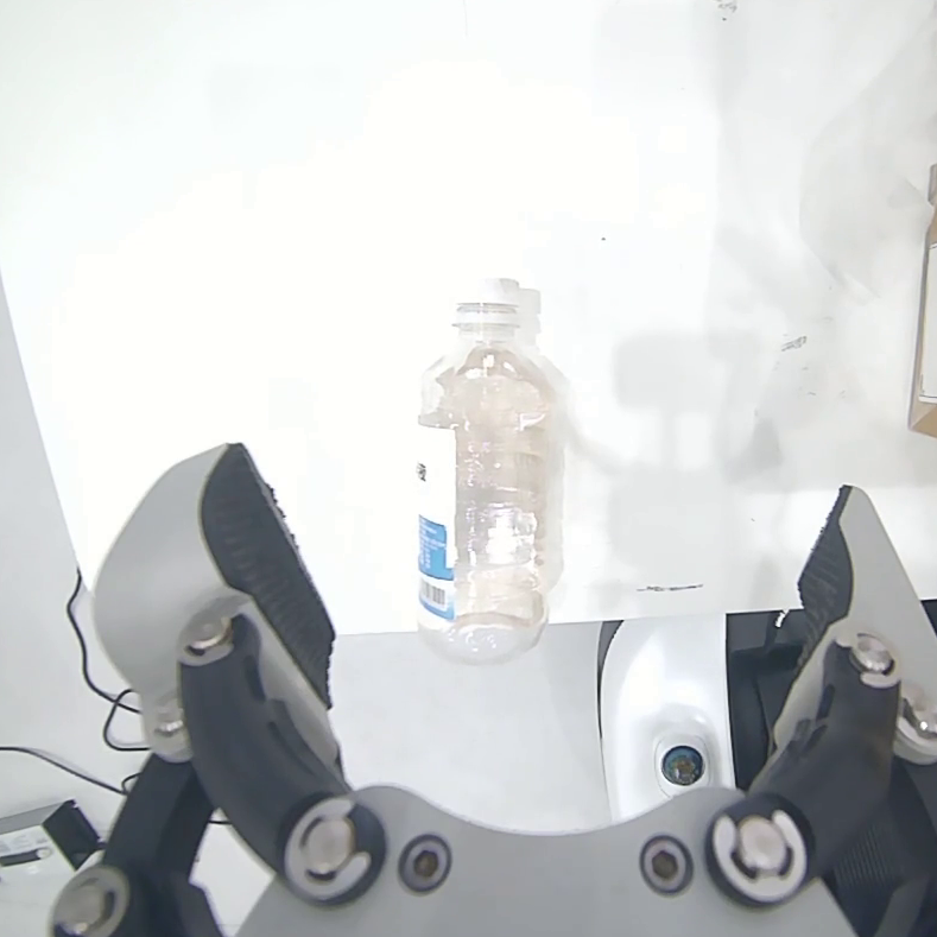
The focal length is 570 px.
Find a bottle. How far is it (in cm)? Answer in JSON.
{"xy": [491, 404], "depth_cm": 29.6}
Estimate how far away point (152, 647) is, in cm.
8.6
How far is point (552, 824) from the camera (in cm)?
105.2
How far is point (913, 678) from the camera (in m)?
0.086
